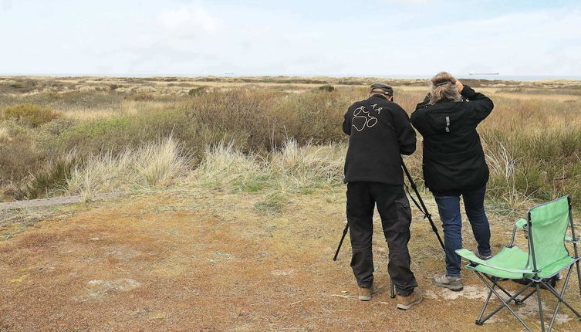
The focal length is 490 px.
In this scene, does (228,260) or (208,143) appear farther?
(208,143)

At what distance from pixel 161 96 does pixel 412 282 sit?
2922 cm

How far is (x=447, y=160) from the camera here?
3945 millimetres

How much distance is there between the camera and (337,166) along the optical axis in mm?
9195

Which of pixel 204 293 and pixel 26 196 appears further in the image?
pixel 26 196

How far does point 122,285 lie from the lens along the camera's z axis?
4352 millimetres

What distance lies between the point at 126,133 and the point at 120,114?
4.87m

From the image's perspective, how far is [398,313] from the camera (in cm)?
377

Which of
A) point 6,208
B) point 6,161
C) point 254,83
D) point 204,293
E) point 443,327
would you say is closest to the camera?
point 443,327

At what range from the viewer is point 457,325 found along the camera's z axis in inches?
140

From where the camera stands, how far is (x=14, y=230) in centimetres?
596

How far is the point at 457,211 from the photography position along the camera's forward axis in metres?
4.04

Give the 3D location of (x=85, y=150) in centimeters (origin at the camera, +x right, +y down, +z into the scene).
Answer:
(-462, -36, 1101)

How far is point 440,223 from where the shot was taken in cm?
637

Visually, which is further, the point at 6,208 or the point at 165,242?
the point at 6,208

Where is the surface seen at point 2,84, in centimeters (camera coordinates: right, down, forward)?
(-2956, -836, 5022)

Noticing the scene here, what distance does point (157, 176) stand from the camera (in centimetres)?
873

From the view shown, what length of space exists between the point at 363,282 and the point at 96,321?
2.09 metres

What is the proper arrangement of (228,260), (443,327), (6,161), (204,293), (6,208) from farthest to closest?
1. (6,161)
2. (6,208)
3. (228,260)
4. (204,293)
5. (443,327)

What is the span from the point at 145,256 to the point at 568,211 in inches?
154

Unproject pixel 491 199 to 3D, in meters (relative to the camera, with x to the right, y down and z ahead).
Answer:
(2.90, 0.49, 7.07)

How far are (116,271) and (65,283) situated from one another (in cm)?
46

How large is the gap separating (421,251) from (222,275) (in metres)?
2.16
